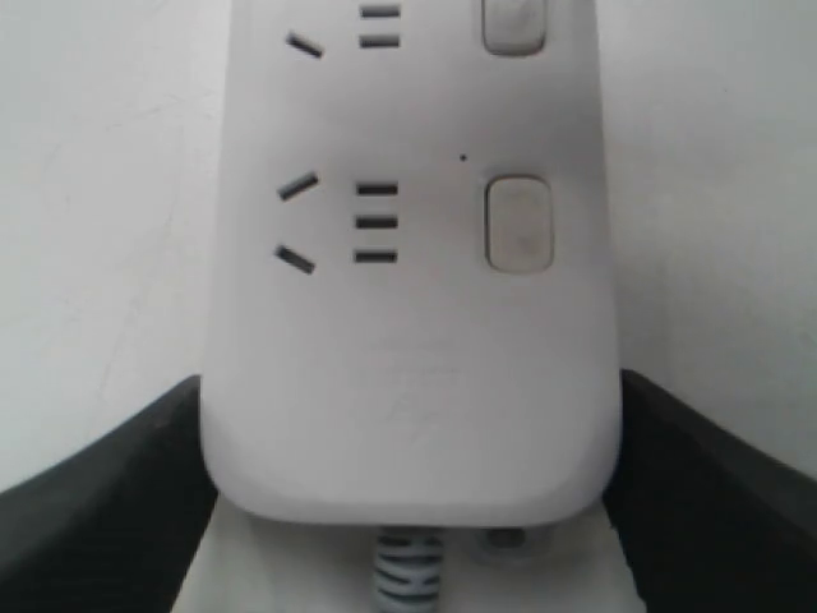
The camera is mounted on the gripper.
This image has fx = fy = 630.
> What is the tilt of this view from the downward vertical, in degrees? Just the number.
10
